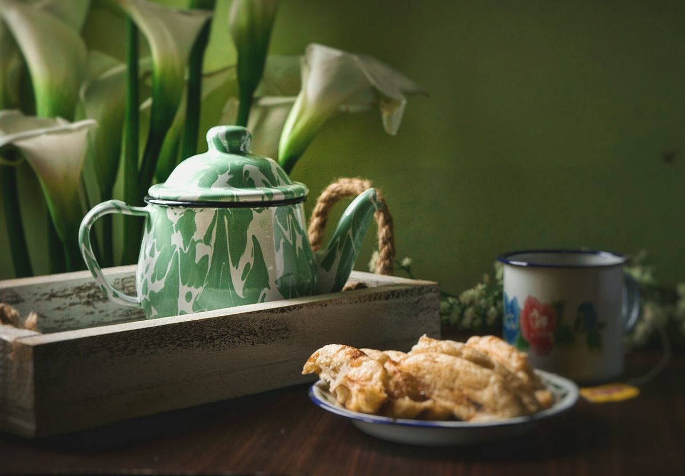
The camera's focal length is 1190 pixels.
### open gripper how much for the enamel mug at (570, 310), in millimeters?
It measures about 99 mm.

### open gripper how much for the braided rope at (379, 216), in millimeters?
It measures about 73 mm.

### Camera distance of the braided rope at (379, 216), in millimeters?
About 976 mm.

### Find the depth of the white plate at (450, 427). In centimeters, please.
About 66.4 cm from the camera.

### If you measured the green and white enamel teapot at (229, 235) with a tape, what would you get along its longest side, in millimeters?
About 198 mm.

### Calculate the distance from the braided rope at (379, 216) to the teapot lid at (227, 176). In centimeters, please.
Around 18.6 cm, point to point.

